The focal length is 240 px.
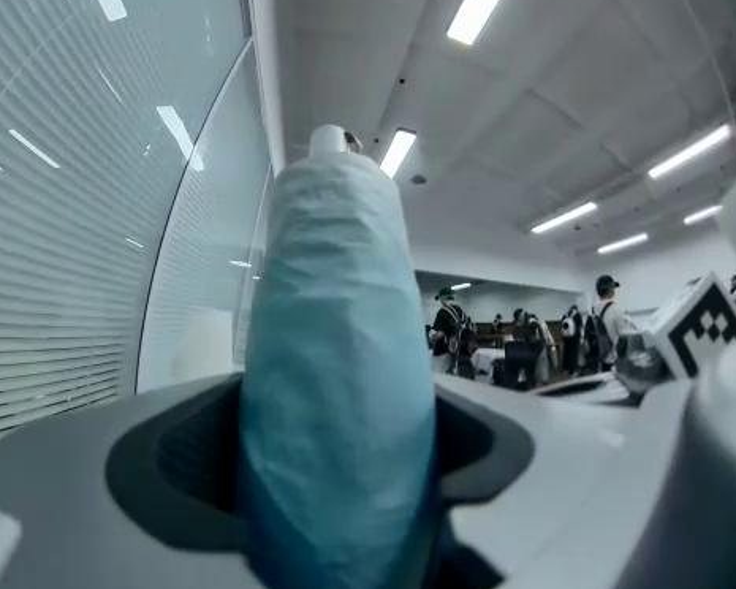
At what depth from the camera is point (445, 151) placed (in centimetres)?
323.4

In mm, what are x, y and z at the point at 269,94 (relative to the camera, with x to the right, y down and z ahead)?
(-637, -1399, 1216)

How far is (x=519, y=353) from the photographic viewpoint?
2.90 metres

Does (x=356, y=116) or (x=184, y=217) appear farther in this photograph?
(x=356, y=116)

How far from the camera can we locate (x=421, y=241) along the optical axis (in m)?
4.38

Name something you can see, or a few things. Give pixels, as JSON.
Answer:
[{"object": "umbrella", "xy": [339, 390]}]

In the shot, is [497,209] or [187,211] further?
[497,209]

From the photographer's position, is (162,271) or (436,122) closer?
(162,271)

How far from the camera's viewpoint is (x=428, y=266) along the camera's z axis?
14.460ft

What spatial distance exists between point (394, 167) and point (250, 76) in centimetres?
188.5

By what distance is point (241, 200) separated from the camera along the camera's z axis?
1.20m

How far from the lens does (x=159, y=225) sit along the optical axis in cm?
49.9

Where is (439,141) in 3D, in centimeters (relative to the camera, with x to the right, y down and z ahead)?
(111.4, -215.3, 304.2)

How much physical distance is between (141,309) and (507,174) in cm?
491.3

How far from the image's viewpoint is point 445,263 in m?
4.50

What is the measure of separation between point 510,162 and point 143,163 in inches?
179.13

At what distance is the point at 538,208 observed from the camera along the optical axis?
15.289 ft

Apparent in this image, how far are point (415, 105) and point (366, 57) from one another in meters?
0.91
